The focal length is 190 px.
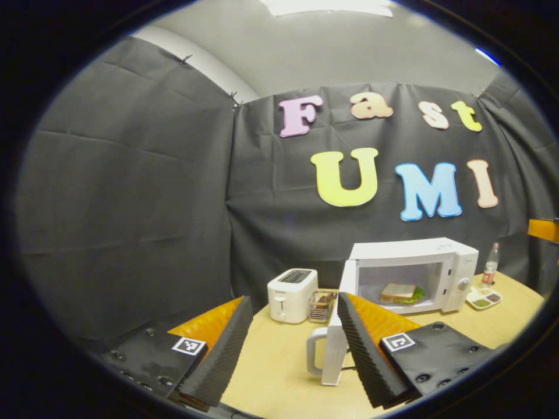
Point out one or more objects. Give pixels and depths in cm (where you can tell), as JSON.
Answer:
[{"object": "worktop", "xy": [278, 372]}, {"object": "microwave", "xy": [412, 273], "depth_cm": 53.0}, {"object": "small wire rack", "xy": [321, 306]}]

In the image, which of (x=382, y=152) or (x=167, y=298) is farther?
(x=382, y=152)

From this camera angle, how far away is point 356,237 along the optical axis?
82.7 cm

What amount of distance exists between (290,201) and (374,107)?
0.837 meters

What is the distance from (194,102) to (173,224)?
0.809 meters

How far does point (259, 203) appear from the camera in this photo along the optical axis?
1009mm

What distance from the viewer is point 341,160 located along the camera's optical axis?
900mm

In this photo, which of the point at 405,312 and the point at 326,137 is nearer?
the point at 405,312

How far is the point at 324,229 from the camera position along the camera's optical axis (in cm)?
88.1

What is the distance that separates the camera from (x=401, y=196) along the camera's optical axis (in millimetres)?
768

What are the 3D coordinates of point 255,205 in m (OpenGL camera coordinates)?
(-0.133, 0.024, -1.013)

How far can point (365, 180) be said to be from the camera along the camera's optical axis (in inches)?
32.91

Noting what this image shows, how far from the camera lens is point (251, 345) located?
407 mm

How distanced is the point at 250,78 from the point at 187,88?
70.46 inches

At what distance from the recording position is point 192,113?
2.769 feet

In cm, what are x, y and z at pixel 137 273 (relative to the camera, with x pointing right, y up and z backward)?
(-55.0, -27.2, -51.6)

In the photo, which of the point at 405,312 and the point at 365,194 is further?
the point at 365,194

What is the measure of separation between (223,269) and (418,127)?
4.667 ft
